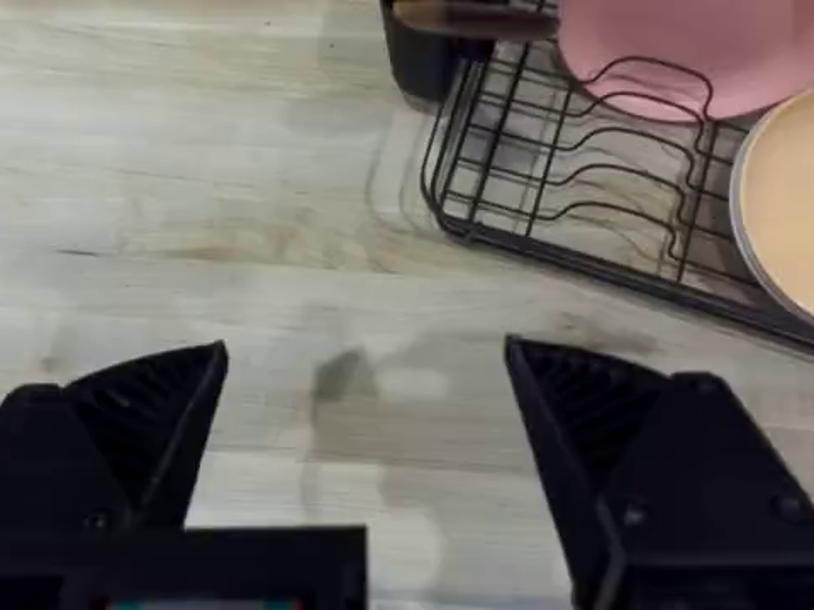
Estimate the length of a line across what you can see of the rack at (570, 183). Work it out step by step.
Actual size ≈ 14.7 cm
Edge pixels: (648, 294), (713, 91)
Apparent size = sqrt((713 - 648)^2 + (294 - 91)^2) = 213 px
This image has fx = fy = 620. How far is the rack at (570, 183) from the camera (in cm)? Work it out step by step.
Distance = focal length * actual size / apparent size = 620 * 14.7 / 213 = 42.8 cm
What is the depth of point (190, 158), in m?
0.474
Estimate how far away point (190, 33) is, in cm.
49.0
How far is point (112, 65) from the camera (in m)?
0.487
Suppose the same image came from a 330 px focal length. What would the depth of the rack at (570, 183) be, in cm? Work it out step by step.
Distance = focal length * actual size / apparent size = 330 * 14.7 / 213 = 22.8 cm
